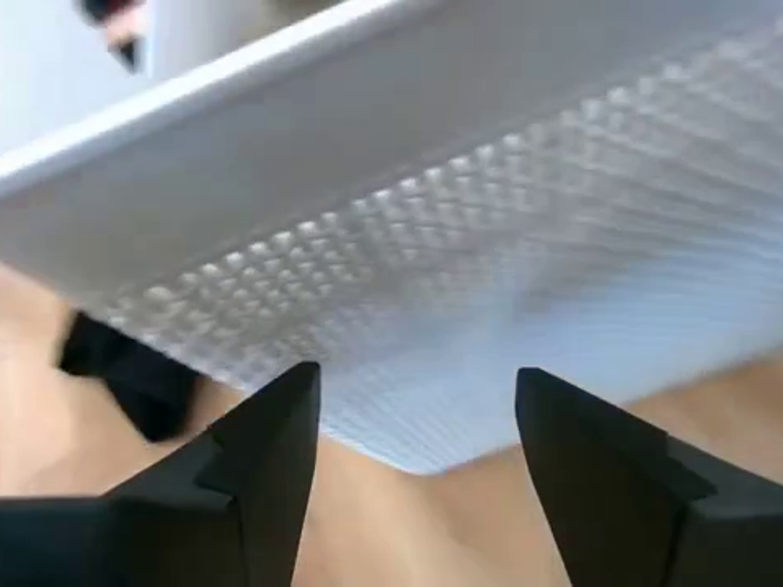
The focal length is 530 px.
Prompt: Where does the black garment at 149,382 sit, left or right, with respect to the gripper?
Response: Left

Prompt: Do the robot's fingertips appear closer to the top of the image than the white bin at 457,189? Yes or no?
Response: No

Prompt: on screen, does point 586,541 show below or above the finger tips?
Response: Below

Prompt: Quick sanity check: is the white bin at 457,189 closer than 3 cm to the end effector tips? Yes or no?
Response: No

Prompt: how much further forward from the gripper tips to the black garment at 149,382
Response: ~167 mm

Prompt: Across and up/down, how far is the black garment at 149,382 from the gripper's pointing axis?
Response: Left: 136 mm, down: 94 mm

